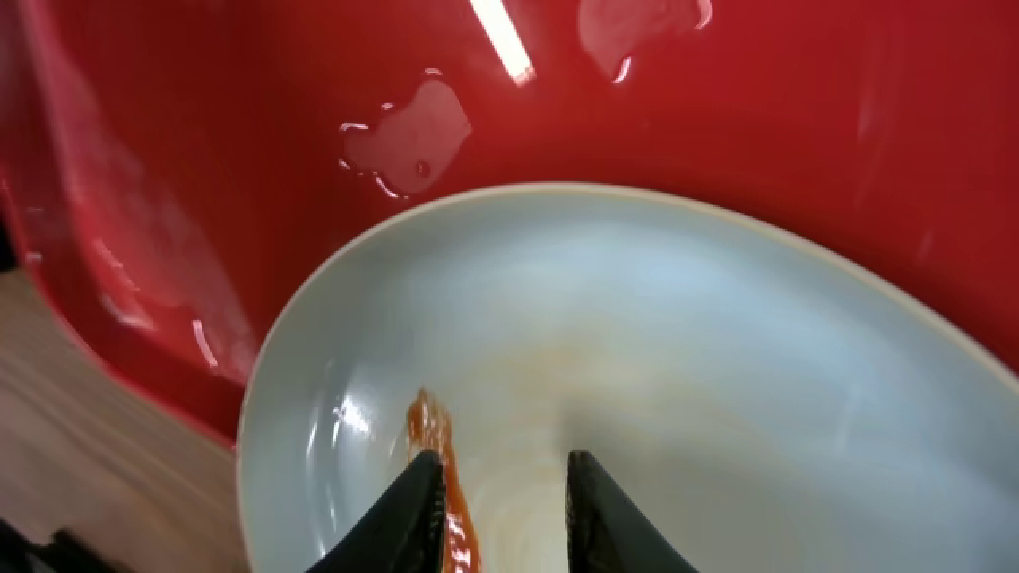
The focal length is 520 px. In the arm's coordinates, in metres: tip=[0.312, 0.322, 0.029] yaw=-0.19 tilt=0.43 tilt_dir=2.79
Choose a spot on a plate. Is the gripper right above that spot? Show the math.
Plate: pixel (624, 325)
Going straight down, the gripper lands at: (559, 390)
Gap right in the image ≈ 0.014 m
Gap up in the image ≈ 0.019 m
Image right, in the arm's axes = (cos(yaw), sin(yaw)) = (cos(-0.19), sin(-0.19)) = (0.982, -0.189)
Image up, in the arm's axes = (-sin(yaw), cos(yaw)) = (0.189, 0.982)
Move = gap right * image right + gap up * image up = 0.014 * (0.982, -0.189) + 0.019 * (0.189, 0.982) = (0.017, 0.016) m
Target = tip + move = (0.312, 0.322) + (0.017, 0.016) = (0.329, 0.338) m
Length of the move = sqrt(0.017^2 + 0.016^2) = 0.023 m
Lined up (within 0.02 m)? 0.023 >= 0.02, so no
